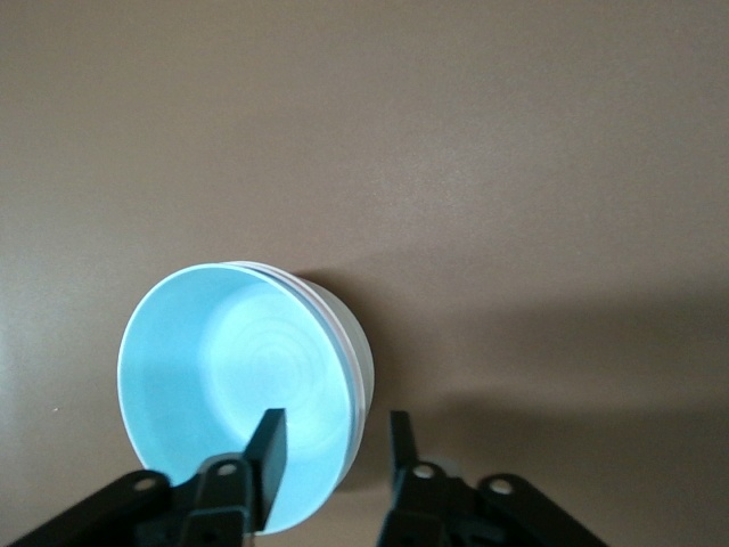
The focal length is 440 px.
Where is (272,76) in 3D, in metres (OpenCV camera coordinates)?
(-0.052, -0.110, 0.243)

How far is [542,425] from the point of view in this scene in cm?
20.3

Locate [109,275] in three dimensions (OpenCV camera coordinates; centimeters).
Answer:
(-17.3, 0.0, 29.4)

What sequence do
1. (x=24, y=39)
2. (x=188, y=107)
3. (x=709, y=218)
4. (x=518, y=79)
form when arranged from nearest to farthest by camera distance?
1. (x=709, y=218)
2. (x=518, y=79)
3. (x=188, y=107)
4. (x=24, y=39)

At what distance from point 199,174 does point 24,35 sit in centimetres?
18.6

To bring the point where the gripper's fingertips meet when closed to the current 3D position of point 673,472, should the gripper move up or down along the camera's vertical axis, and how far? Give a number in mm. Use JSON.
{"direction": "down", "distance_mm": 24}

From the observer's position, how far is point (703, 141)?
0.578ft

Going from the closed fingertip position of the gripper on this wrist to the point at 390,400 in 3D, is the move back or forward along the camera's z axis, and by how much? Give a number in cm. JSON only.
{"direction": "forward", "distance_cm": 6.4}

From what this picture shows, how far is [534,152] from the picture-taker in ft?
0.650

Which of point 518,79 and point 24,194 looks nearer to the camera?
point 518,79

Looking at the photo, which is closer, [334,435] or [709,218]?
[709,218]

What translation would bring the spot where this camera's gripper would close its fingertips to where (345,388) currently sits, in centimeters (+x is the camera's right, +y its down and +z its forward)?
(0.2, -1.5, 1.1)

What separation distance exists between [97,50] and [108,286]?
0.511ft

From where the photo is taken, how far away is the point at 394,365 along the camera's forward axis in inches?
8.91

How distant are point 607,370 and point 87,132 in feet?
1.119

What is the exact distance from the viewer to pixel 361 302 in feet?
0.758

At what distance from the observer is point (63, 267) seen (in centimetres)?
31.0

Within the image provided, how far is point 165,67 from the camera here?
268 mm

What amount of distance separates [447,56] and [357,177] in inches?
2.83

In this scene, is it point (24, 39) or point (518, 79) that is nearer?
point (518, 79)

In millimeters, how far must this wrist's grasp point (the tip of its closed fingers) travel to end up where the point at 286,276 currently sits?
72

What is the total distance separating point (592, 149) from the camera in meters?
0.190

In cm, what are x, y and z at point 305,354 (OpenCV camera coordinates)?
(-3.2, 4.1, 22.8)

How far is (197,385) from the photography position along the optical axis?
23.3 centimetres

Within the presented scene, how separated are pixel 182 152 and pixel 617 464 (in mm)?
283

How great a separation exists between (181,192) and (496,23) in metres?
0.197

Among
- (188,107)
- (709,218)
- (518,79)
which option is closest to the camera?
(709,218)
